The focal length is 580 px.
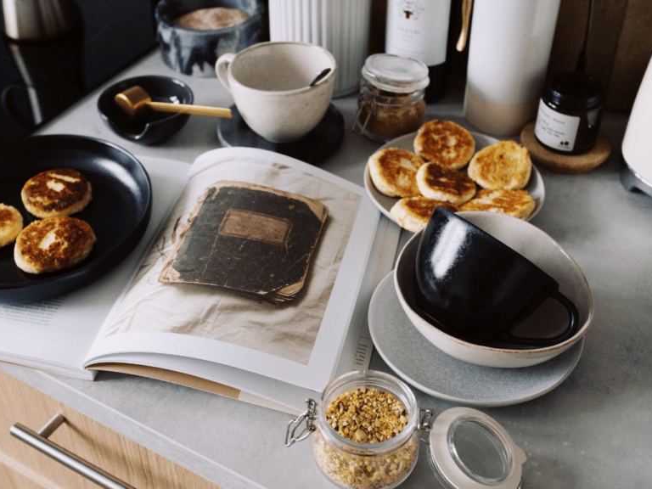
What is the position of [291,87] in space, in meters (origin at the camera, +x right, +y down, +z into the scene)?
(-0.05, -0.24, 0.88)

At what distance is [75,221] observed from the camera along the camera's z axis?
706mm

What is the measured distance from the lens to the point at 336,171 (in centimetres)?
85

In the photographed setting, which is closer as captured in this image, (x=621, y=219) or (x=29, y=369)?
(x=29, y=369)

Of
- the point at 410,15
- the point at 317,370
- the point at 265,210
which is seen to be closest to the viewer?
the point at 317,370

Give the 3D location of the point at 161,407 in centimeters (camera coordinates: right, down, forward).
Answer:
(-16, 16, 56)

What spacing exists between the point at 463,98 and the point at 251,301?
0.56 metres

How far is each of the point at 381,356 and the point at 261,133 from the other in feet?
1.29

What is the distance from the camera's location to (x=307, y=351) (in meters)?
0.58

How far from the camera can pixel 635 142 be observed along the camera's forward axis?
2.46ft

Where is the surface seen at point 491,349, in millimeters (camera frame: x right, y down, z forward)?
(143, 91, 515)

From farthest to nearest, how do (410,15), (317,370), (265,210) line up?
(410,15) > (265,210) > (317,370)

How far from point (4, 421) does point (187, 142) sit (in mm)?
473

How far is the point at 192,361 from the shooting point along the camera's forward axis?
0.57m

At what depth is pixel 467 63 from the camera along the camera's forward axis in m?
0.96

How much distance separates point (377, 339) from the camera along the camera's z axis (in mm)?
593

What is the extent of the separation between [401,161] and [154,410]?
45cm

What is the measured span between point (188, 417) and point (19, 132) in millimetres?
614

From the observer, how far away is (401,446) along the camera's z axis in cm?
48

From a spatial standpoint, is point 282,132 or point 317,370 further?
point 282,132

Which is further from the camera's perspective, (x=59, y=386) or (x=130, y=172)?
(x=130, y=172)

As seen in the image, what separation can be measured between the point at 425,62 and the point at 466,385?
525mm

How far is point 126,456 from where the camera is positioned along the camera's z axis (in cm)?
63
